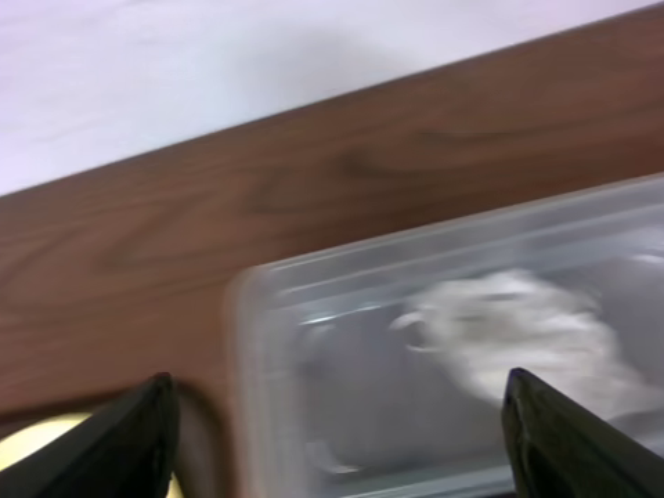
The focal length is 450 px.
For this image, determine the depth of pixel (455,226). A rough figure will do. Pixel (455,226) sits about 26 centimetres away.
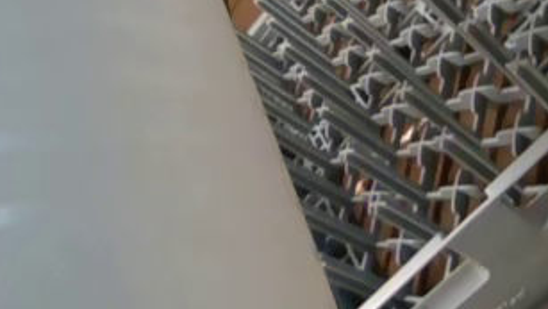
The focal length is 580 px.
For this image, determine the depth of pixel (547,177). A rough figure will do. Pixel (547,177) sits about 27 centimetres away.
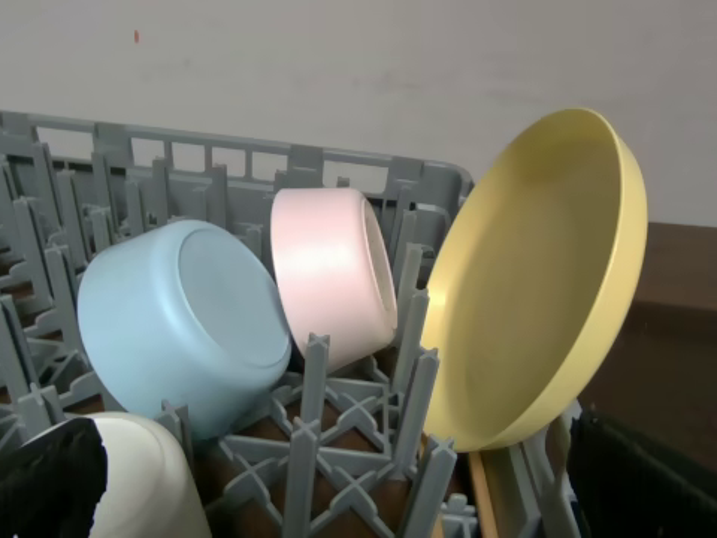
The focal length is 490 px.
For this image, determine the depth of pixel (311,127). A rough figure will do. Pixel (311,127) sits about 57 centimetres away.
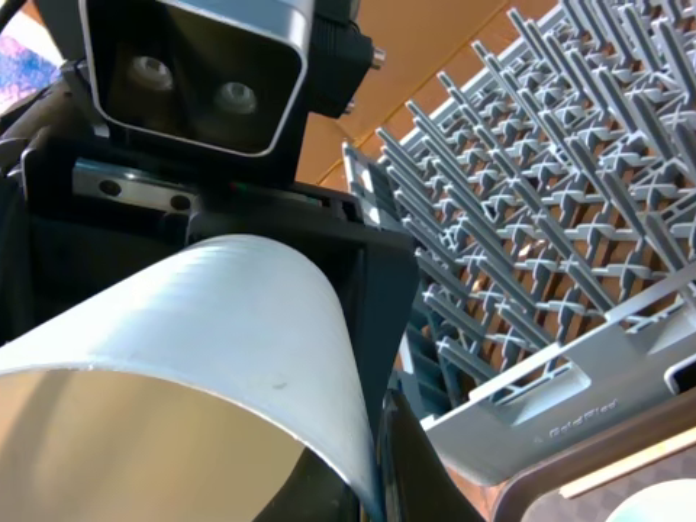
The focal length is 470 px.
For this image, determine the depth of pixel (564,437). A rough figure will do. Pixel (564,437) sits about 32 centimetres away.
